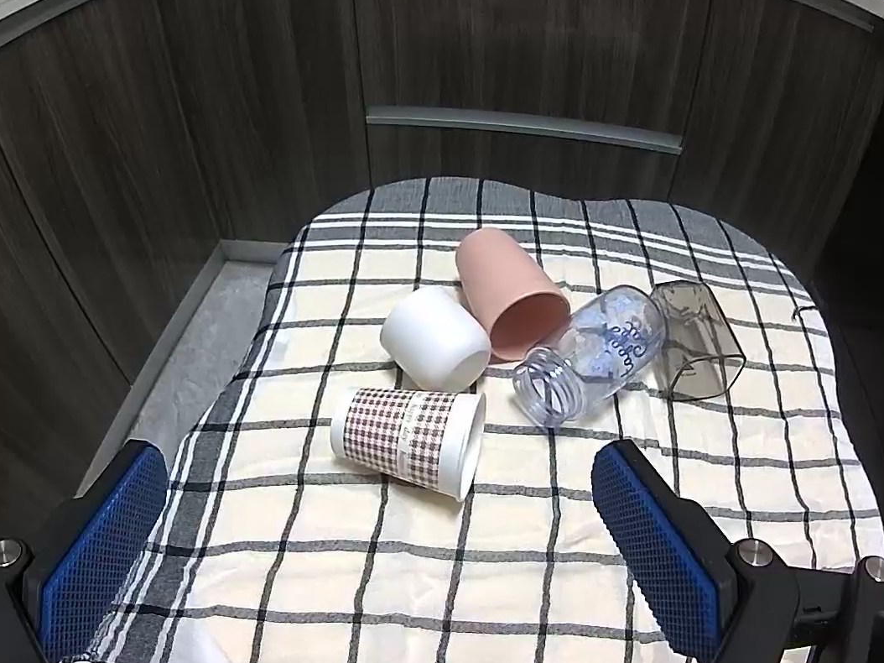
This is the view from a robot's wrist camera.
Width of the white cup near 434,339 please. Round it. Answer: Something like 0.08 m.
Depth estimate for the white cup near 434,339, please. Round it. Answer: 0.37 m from the camera.
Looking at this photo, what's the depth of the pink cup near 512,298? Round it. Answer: Close to 0.38 m.
